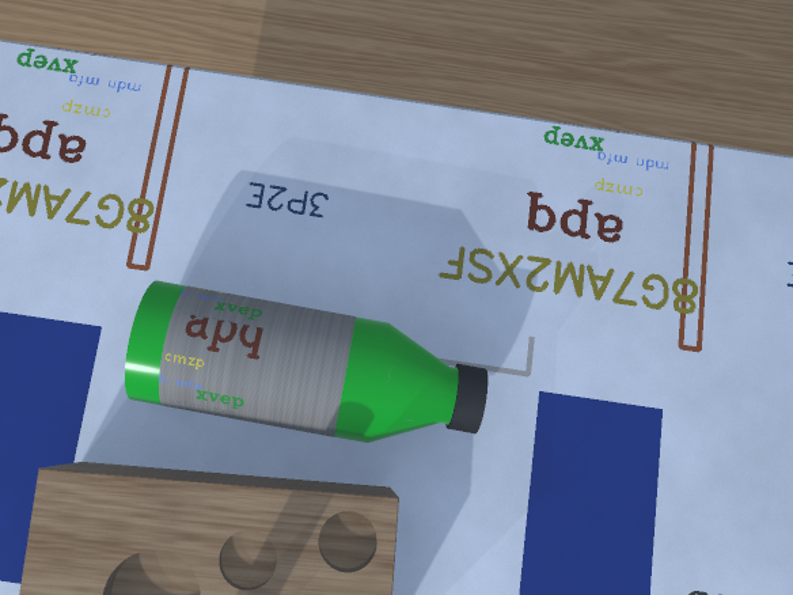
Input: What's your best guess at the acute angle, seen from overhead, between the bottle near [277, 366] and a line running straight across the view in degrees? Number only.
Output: 10
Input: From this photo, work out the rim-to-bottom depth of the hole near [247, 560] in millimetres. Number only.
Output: 6
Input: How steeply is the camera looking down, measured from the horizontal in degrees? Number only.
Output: 80
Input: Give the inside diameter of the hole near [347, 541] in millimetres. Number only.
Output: 24
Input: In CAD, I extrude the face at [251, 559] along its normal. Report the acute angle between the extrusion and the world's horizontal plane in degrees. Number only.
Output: 90
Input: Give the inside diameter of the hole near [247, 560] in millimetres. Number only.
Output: 23
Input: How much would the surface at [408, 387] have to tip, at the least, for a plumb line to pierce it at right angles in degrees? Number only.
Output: 26
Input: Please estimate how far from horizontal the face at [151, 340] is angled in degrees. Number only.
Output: 3
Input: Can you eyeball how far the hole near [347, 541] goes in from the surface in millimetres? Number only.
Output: 10
